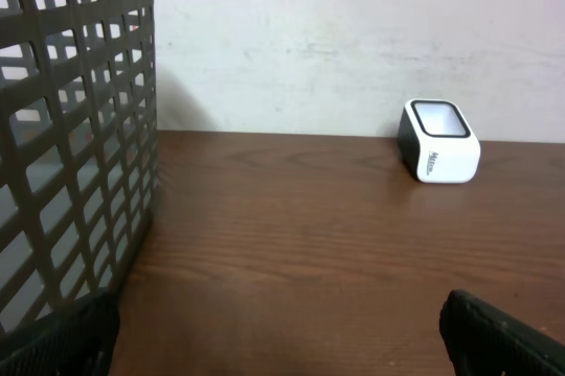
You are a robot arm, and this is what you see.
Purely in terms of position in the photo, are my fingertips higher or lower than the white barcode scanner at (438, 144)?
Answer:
Lower
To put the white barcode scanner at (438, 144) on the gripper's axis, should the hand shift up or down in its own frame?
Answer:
Down
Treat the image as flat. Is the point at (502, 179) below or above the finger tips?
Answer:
Above
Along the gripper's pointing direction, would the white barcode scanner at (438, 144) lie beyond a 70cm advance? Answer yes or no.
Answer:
No
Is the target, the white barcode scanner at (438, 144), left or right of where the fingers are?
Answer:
Right
